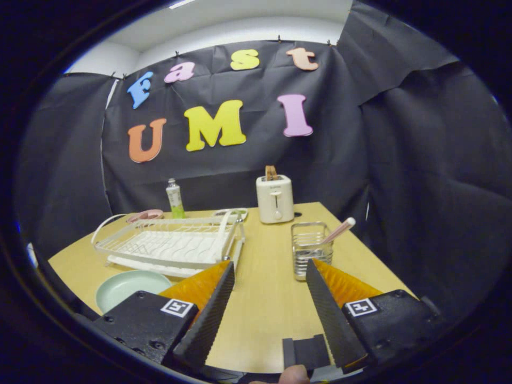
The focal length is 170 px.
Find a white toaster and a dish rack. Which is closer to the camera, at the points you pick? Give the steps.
White toaster: pixel (275, 192), depth ≈ 55.8 cm
Dish rack: pixel (173, 247), depth ≈ 39.5 cm
Comparison: 39.5 < 55.8
Closer to the camera: dish rack
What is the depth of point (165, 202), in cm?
84.7
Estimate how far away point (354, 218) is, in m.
0.925
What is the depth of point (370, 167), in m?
0.834
